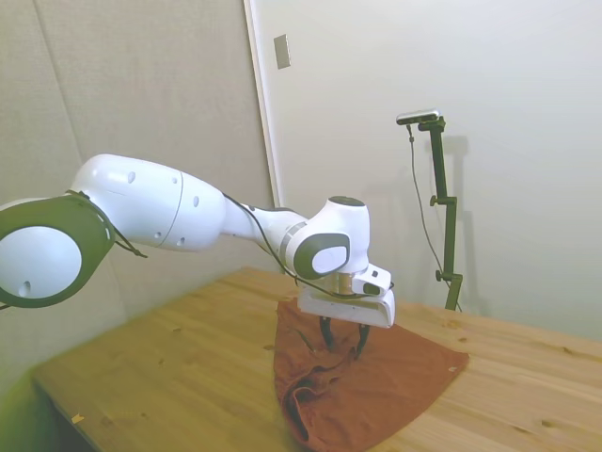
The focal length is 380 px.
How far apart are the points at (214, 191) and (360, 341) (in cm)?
45.1
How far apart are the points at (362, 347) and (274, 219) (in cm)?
32.6
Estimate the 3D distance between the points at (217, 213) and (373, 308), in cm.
37.6
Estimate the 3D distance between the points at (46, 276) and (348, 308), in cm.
52.8
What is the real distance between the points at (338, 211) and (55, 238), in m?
0.42
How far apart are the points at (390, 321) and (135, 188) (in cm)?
51.1
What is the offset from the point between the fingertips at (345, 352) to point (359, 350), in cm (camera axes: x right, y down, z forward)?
2.6, -1.4, -2.9
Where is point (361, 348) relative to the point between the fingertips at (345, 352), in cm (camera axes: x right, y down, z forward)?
2.9, -1.9, -3.2
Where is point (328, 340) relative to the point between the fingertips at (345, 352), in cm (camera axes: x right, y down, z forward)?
-3.7, -2.9, -0.8
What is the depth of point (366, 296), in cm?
70.9
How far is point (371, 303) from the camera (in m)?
0.73
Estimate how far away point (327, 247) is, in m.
0.62
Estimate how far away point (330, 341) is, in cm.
79.9
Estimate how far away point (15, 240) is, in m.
0.34
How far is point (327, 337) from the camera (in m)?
0.80
